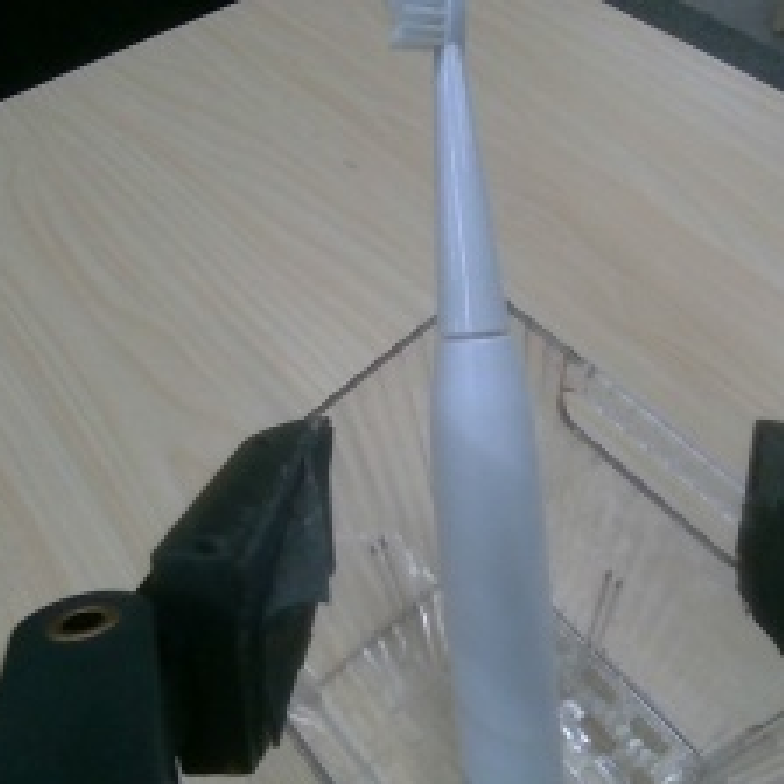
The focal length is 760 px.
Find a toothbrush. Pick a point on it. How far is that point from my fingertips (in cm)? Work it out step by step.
Where the fingertips would meet: pixel (527, 464), depth ≈ 11.2 cm
Toothbrush: pixel (488, 474), depth ≈ 15.1 cm
Ahead = object depth − fingertip depth = 15.1 − 11.2 = 3.9 cm
Right of the fingertips ≈ -0.5 cm
Down from the fingertips ≈ 0.4 cm
Total distance = √(ahead² + right² + down²) = √(3.9² + (-0.5)² + 0.4²) = 4.0 cm
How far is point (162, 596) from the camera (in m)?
0.068
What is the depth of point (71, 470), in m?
0.287
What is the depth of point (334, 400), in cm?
16.2
